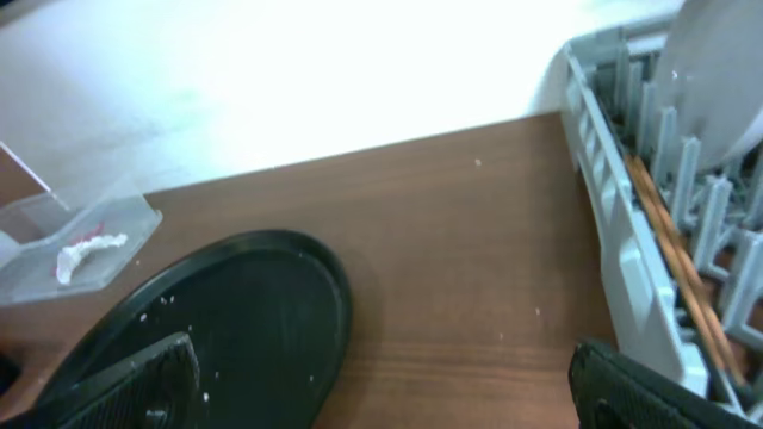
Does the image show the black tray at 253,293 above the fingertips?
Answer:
yes
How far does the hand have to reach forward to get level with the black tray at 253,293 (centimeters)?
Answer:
30.9 centimeters
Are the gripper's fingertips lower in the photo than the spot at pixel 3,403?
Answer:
no
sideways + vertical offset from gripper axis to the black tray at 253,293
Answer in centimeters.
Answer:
15.2 centimeters left; 20.9 centimeters down
